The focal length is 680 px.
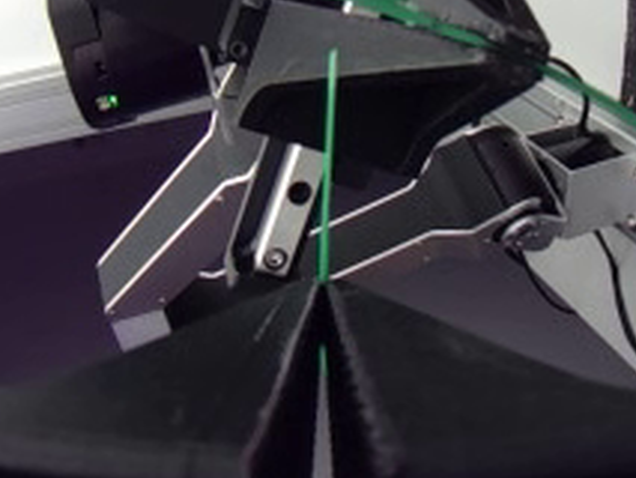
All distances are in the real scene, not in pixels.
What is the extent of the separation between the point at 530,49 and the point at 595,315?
1.914 feet

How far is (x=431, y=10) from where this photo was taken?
98 mm

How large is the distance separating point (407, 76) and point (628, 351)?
55.0cm

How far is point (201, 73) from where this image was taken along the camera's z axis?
0.241 metres

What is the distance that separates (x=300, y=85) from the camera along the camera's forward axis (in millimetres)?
135

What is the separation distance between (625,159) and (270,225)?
1.151ft

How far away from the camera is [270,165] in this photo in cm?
18.3

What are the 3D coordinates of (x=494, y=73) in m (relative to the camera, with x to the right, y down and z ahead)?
(0.025, -0.023, 0.091)

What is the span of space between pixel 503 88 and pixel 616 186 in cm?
39.5

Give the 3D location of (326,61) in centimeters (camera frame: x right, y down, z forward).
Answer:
(0.2, -3.3, 12.4)

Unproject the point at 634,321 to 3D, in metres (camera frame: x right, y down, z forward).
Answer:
(0.274, 0.081, 0.548)

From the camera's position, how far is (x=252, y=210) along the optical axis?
18.8 cm

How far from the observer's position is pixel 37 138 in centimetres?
71.3

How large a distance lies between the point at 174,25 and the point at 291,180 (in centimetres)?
5.4

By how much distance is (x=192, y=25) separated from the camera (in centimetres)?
17.9

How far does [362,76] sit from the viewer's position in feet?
0.374

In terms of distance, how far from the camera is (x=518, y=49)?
3.47 inches
